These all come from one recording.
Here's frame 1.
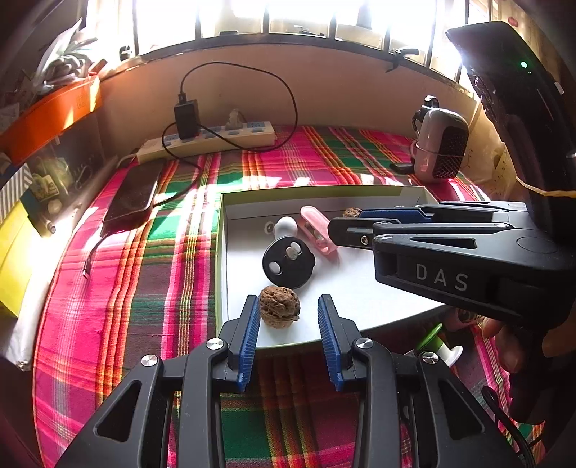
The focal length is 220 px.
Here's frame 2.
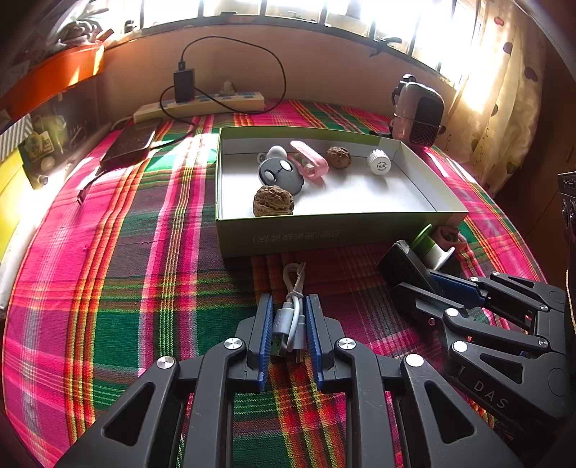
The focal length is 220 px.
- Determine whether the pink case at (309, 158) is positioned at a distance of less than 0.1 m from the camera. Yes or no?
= No
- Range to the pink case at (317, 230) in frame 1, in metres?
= 0.191
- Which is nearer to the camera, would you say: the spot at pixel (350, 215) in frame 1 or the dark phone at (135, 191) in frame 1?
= spot at pixel (350, 215) in frame 1
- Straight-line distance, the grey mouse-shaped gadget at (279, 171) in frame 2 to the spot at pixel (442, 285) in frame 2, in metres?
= 0.159
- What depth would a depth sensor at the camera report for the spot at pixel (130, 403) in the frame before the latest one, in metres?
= 0.045
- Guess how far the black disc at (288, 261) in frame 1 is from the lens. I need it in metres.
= 0.170
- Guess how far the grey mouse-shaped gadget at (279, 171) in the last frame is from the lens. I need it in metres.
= 0.185
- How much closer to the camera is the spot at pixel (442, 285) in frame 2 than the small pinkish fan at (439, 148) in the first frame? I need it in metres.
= 0.131
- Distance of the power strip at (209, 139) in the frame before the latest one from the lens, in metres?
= 0.330
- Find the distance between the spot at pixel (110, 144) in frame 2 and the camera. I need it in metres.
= 0.254
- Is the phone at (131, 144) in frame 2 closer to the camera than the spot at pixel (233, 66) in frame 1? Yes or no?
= Yes
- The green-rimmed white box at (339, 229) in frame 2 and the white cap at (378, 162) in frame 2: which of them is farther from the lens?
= white cap
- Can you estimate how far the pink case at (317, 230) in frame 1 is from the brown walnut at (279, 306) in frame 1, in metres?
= 0.079
